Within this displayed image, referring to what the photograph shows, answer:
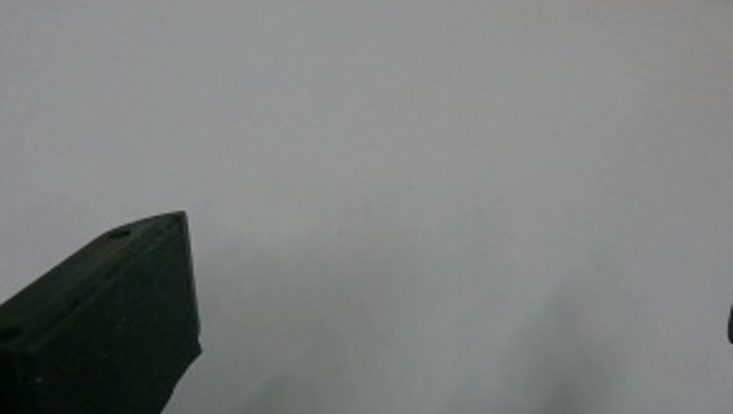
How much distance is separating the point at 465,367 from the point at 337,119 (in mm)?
87

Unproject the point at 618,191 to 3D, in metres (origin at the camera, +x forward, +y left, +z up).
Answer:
(0.172, -0.083, 0.005)

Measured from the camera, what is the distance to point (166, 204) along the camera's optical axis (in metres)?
0.144

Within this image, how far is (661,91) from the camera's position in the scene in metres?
0.212

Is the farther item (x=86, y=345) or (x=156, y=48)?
(x=156, y=48)

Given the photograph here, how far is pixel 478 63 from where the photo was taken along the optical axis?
20.4 cm

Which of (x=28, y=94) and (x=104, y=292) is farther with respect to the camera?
(x=28, y=94)

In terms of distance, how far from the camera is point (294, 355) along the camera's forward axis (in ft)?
0.407

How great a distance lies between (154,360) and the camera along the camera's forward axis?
3.13 inches

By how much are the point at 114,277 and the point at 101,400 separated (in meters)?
0.015

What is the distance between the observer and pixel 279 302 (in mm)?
132

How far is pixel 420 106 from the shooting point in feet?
0.603

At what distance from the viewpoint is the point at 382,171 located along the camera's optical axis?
0.533 feet

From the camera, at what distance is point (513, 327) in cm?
13.6

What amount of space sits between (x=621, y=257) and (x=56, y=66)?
0.177 meters

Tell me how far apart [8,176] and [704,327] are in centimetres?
18.8

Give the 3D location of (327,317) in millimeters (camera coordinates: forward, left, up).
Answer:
(131, 9, -26)

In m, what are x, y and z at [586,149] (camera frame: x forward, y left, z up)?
(0.183, -0.076, 0.020)

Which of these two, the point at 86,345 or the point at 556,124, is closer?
the point at 86,345

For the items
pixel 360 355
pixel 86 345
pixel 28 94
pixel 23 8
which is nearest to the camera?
pixel 86 345

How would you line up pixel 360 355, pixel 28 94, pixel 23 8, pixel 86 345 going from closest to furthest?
1. pixel 86 345
2. pixel 360 355
3. pixel 28 94
4. pixel 23 8

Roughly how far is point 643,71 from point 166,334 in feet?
0.698

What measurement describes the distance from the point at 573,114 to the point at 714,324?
8.6cm
